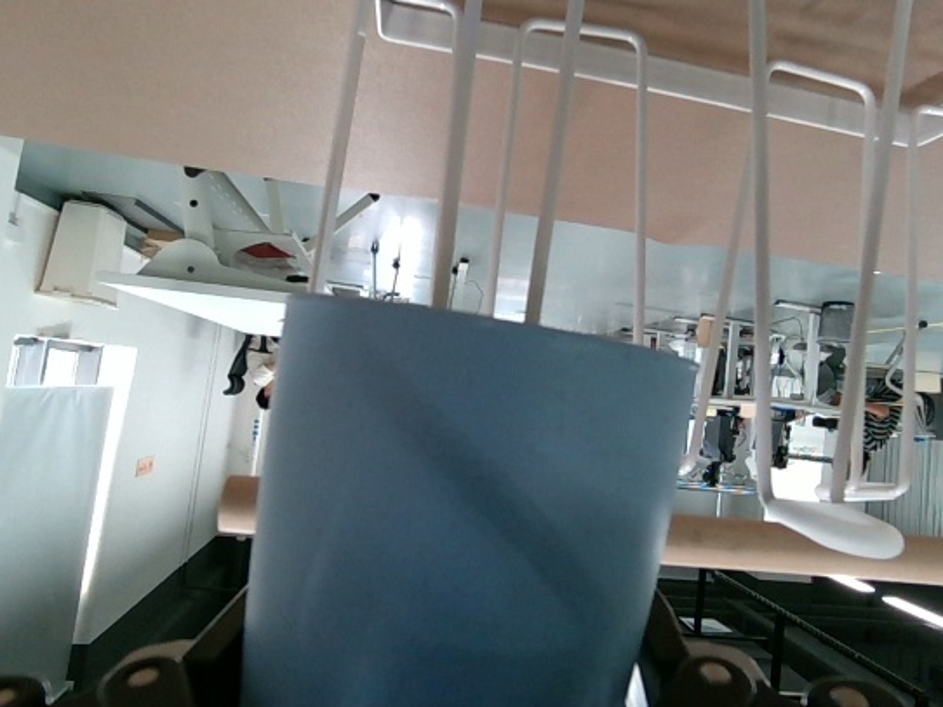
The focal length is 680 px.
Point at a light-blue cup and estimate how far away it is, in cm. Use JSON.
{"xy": [458, 518], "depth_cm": 9.3}
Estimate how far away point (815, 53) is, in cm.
23.5
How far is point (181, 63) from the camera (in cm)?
30.2
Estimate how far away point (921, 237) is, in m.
0.448
